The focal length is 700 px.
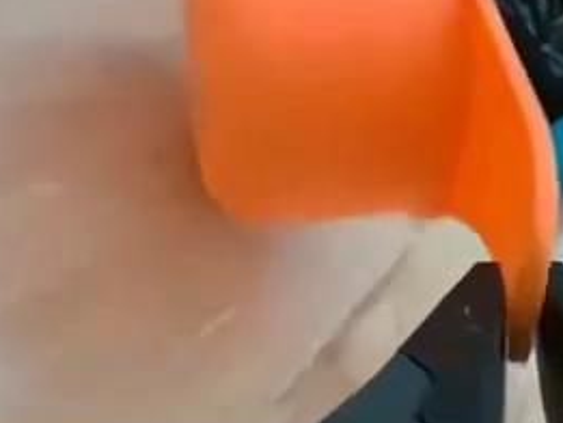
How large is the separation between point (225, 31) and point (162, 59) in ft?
0.26

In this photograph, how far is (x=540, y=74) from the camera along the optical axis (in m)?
0.49

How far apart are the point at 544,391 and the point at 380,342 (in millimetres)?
121

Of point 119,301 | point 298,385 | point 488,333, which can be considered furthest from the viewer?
point 298,385

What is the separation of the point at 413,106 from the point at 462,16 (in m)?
0.02

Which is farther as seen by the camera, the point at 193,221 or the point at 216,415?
the point at 193,221

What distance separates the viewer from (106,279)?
0.15m

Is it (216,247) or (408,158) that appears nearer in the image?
(408,158)

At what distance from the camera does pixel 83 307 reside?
14.8cm

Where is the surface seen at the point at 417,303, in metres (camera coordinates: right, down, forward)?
(0.046, 0.031, 0.236)

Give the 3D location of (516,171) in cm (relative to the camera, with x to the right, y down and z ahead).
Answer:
(3.5, -0.6, 10.1)

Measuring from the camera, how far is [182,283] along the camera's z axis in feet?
0.55

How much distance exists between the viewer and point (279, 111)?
132 mm

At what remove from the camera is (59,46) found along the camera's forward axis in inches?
7.08

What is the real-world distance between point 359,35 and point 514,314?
0.192 ft

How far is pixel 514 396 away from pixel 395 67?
0.17 m

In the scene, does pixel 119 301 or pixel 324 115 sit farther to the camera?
pixel 119 301

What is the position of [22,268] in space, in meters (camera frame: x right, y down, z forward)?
(-0.046, 0.010, 0.144)

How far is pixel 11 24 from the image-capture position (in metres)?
0.17

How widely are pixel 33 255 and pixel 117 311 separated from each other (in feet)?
0.06

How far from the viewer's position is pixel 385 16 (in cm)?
12.4

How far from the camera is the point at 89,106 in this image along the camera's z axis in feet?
0.58

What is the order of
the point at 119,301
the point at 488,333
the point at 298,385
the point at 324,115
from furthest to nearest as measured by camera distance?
1. the point at 298,385
2. the point at 119,301
3. the point at 324,115
4. the point at 488,333
